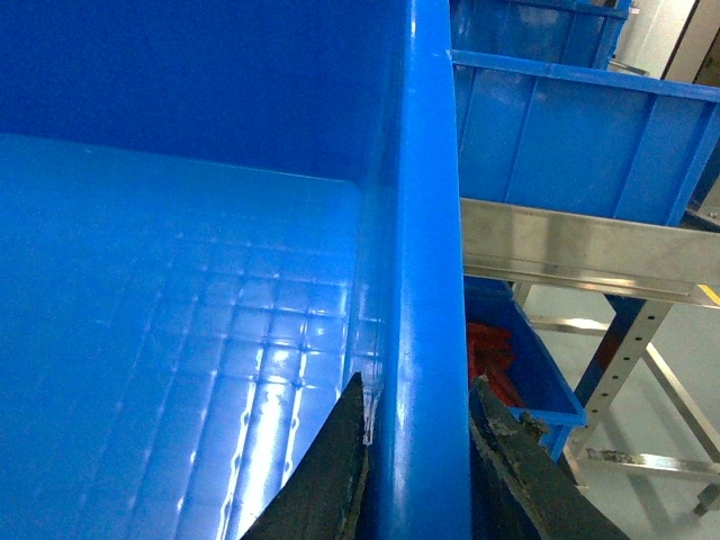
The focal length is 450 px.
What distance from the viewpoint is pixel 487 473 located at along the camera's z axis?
0.264 ft

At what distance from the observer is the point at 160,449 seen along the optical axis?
0.699ft

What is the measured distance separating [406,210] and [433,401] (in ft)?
0.14

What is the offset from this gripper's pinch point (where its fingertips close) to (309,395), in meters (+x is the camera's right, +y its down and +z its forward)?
(-0.038, 0.037, 0.132)

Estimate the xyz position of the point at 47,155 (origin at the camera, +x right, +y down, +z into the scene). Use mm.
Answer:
(-211, -82, 299)

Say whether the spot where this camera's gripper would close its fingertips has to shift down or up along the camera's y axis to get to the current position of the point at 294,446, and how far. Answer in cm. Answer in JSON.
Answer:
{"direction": "down", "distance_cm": 5.8}

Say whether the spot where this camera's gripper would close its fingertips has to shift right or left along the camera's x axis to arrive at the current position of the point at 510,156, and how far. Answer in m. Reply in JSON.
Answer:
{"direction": "right", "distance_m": 0.162}

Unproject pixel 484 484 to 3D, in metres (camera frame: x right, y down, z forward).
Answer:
(0.022, 0.037, 0.082)

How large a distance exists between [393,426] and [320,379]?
0.540 ft

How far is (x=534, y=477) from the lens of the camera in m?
0.07

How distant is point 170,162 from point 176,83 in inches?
2.32

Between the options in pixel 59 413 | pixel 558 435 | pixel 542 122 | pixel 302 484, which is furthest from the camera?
pixel 558 435

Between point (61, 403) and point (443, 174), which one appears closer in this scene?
point (443, 174)

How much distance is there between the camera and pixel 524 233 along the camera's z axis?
0.57m

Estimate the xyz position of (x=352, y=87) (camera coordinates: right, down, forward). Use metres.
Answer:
(-0.007, -0.104, 0.244)

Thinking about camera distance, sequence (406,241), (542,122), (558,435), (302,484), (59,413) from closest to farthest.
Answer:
(302,484) → (406,241) → (59,413) → (542,122) → (558,435)

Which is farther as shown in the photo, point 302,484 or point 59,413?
point 59,413

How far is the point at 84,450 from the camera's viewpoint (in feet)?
0.69

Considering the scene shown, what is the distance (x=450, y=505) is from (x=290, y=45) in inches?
9.08

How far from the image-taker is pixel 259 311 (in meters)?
0.26

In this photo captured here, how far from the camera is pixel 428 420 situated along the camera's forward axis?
78 millimetres

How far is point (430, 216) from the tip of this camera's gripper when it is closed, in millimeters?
38

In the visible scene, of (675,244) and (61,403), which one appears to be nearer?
(61,403)

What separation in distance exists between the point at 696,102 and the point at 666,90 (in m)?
0.03

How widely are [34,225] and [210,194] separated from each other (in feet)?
0.34

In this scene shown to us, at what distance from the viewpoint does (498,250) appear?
580mm

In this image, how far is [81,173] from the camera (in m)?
0.29
